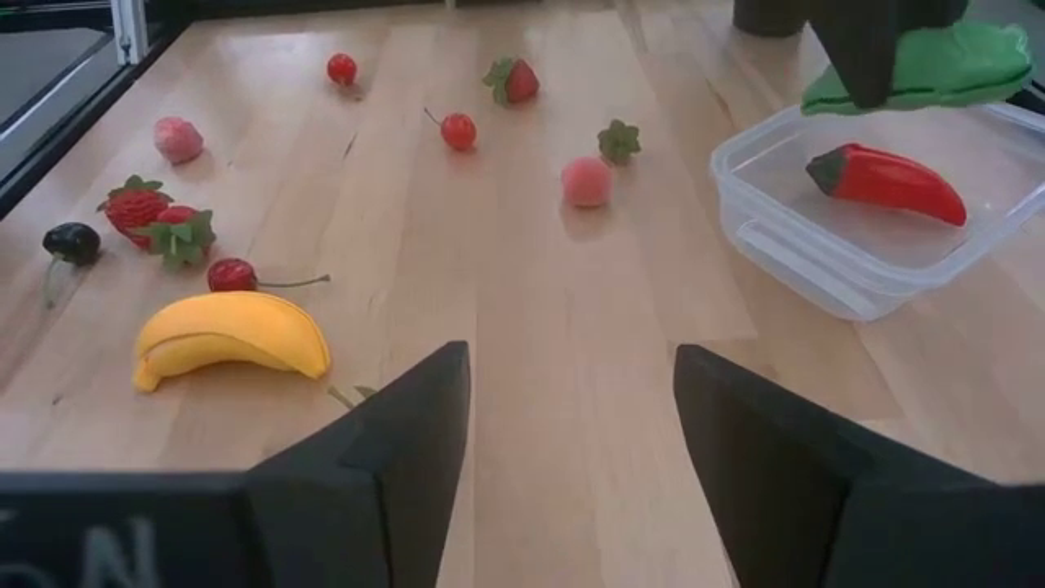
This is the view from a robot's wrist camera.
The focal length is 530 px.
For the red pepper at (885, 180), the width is 3.0 centimetres.
